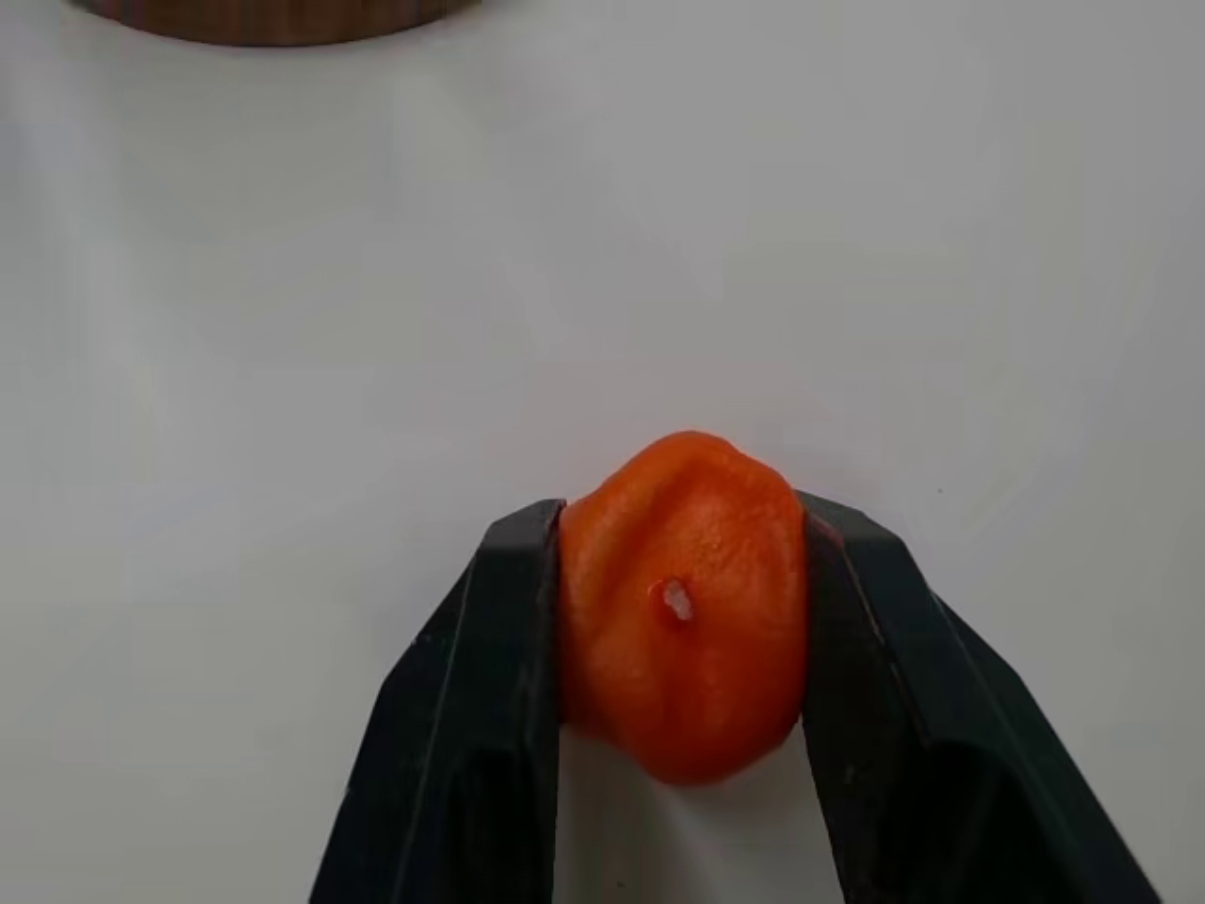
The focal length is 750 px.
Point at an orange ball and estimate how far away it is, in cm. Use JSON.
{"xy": [684, 554], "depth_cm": 8.2}
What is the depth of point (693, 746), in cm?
7.8
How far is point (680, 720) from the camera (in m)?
0.077
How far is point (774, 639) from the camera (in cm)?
7.9
